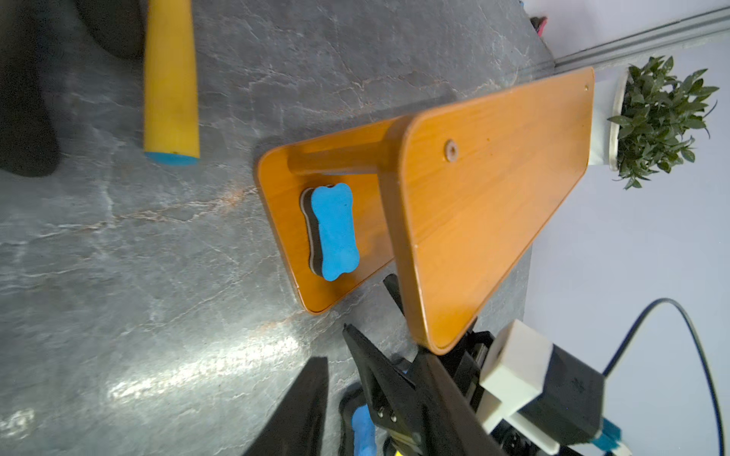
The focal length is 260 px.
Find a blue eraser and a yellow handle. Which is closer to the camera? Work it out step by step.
Blue eraser: at (325, 203), depth ≈ 19.4 cm
Yellow handle: at (171, 78), depth ≈ 13.5 cm
Depths: 13.5 < 19.4
Answer: yellow handle
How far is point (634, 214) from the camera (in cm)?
55.8
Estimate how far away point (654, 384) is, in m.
0.549
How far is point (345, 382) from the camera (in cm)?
26.8
